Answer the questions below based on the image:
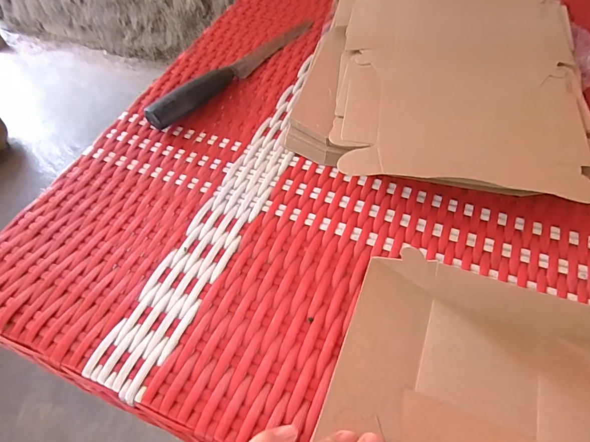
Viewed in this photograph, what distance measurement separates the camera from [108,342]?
0.262 metres

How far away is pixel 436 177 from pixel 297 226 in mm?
117

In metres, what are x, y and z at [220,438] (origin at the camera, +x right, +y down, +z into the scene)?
(-0.044, 0.127, 0.226)

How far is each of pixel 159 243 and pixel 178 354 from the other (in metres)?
0.094

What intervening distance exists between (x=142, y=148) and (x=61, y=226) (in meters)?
0.103

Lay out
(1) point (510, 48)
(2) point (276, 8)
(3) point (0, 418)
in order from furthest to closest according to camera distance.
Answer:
(3) point (0, 418), (2) point (276, 8), (1) point (510, 48)

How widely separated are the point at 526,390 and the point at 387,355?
8.6 centimetres

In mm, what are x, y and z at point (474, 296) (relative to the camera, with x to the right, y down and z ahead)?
(123, 52, 265)

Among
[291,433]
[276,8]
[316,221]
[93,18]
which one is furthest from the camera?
[93,18]

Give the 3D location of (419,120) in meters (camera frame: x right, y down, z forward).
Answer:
(0.109, -0.089, 0.339)

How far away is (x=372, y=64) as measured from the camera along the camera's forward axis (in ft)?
1.251

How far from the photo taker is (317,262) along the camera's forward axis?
0.969 feet

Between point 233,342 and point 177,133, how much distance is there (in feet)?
0.737

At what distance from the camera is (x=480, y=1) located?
0.440 m

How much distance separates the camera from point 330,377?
24.5cm

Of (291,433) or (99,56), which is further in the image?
(99,56)

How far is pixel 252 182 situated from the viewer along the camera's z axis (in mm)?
344

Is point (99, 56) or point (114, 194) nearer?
point (114, 194)

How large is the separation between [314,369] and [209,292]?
0.093m

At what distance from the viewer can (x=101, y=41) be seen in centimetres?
182.6

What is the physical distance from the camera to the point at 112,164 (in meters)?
0.363

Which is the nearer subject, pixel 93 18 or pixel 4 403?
pixel 4 403

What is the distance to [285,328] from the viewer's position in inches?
10.43
